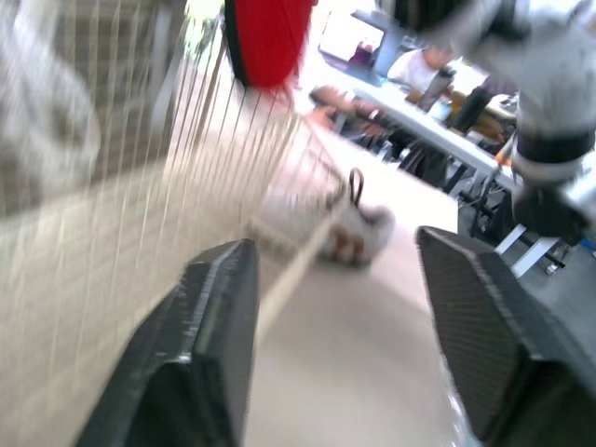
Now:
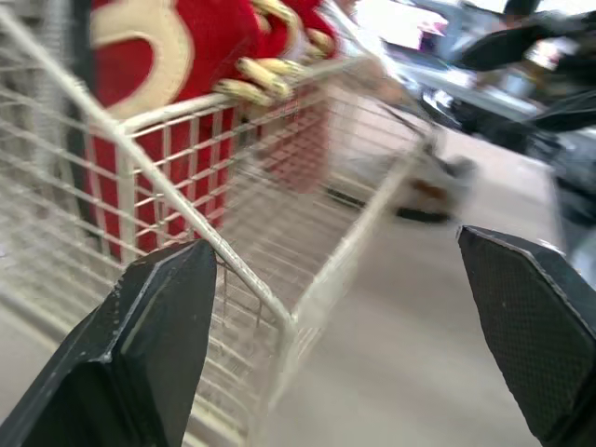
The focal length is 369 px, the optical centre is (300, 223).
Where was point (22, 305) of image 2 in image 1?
out of view
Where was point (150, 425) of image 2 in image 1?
on the gripper
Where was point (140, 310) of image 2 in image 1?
on the gripper
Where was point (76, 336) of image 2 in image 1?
on the gripper
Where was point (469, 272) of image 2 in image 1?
on the gripper
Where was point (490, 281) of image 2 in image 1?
on the gripper
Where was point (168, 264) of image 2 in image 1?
on the gripper
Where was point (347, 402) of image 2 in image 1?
out of view
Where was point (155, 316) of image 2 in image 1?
on the gripper
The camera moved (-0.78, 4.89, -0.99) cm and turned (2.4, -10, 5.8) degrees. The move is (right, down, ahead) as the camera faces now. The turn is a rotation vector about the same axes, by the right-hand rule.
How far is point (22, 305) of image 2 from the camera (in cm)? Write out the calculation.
In image 1: out of view, so can't triangulate
Estimated depth ≈ 18.7 cm
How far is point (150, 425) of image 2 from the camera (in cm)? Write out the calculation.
In image 1: it moves with the camera, so can't triangulate
Estimated depth ≈ 6.1 cm
